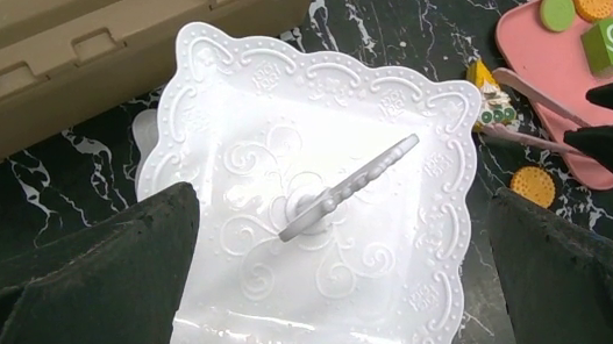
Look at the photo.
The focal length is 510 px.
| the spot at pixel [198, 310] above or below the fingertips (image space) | Below. |
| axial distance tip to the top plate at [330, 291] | 5 mm. |
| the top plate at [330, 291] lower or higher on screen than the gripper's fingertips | Lower. |
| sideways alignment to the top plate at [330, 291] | Left by 6 mm. |
